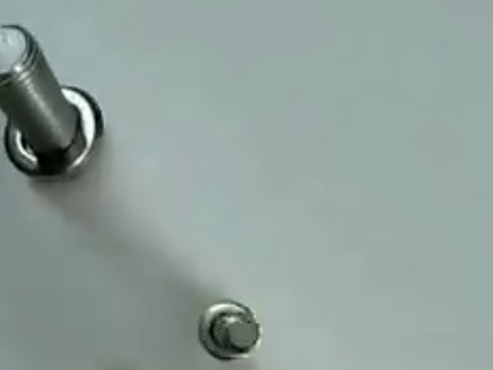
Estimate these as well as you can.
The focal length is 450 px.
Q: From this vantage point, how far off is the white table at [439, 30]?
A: about 18.4 cm
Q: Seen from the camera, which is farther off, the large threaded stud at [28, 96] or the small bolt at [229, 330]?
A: the small bolt
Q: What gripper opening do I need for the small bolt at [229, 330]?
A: about 2.1 cm
